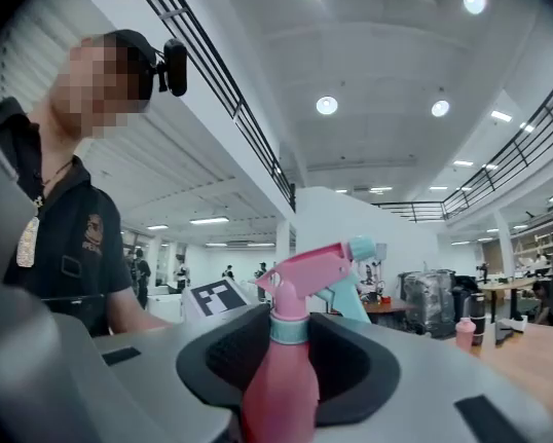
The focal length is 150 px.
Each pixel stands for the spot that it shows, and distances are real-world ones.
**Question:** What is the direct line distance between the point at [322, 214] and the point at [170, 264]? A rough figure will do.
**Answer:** 18 feet.

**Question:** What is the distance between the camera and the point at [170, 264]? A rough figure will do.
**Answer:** 17 feet.

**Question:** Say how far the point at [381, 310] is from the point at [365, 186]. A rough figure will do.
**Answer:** 17 feet.

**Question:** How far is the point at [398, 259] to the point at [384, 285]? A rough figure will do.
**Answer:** 2 feet.

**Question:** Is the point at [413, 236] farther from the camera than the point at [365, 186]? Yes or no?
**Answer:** No.

